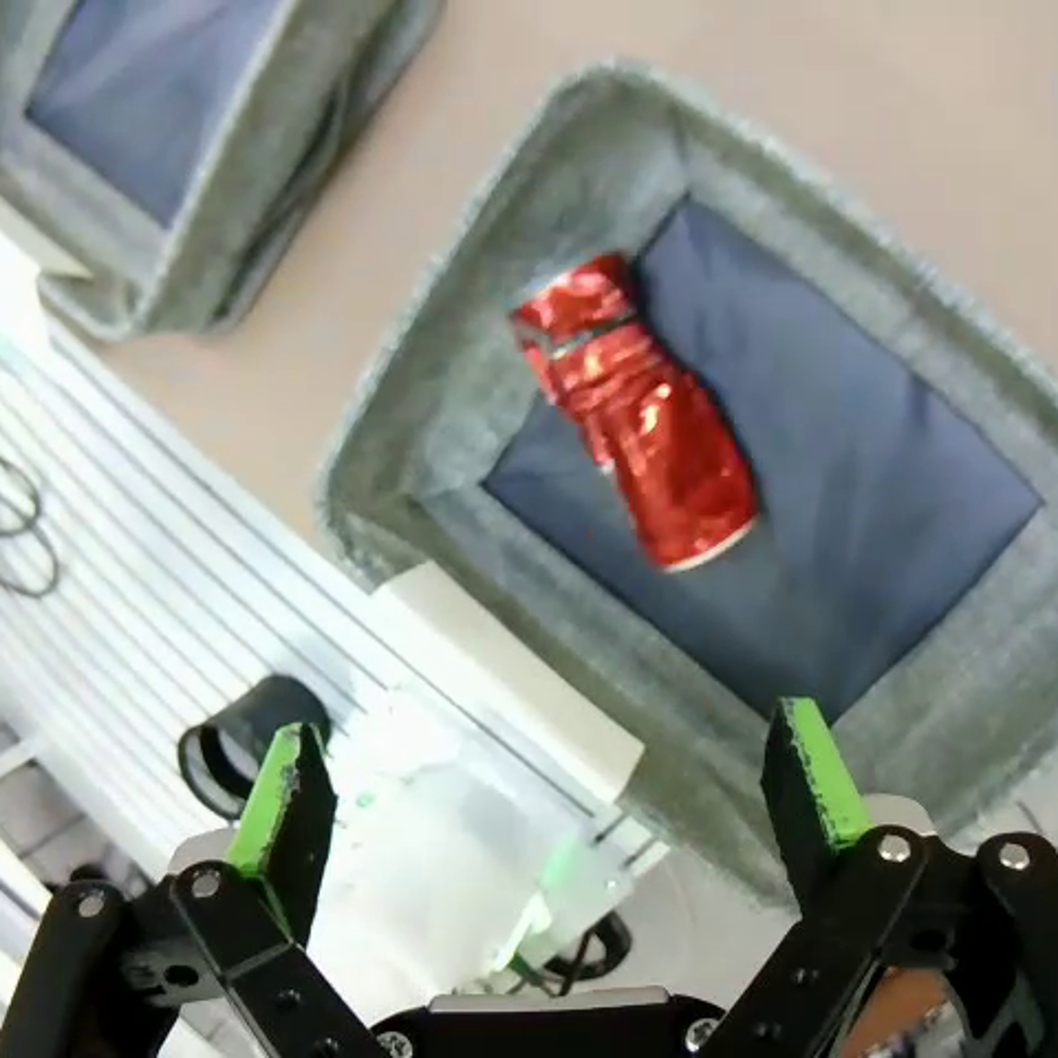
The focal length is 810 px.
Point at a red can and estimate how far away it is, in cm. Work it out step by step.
Position in the image: (651, 428)
Edge pixels: (555, 278), (723, 550)
Apparent span = √((723 − 555)² + (550 − 278)²) = 320 px
True span ≈ 12.5 cm
Distance from the camera = focal length × true span / apparent span = 810 × 12.5 / 320 = 31.6 cm
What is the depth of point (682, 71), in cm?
30.7
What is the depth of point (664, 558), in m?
0.32
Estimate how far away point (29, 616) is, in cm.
71.5
